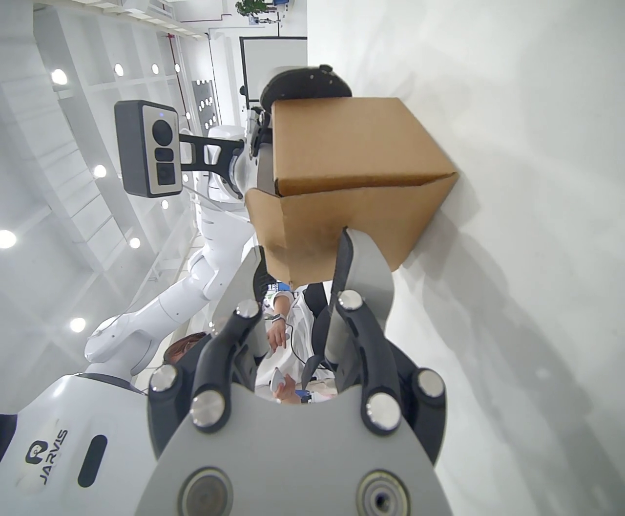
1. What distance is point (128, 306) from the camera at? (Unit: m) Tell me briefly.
The depth is 4.28 m.
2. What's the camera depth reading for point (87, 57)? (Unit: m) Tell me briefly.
Point (87, 57) sits about 3.55 m away.
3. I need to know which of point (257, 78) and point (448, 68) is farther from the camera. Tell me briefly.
That's point (257, 78).
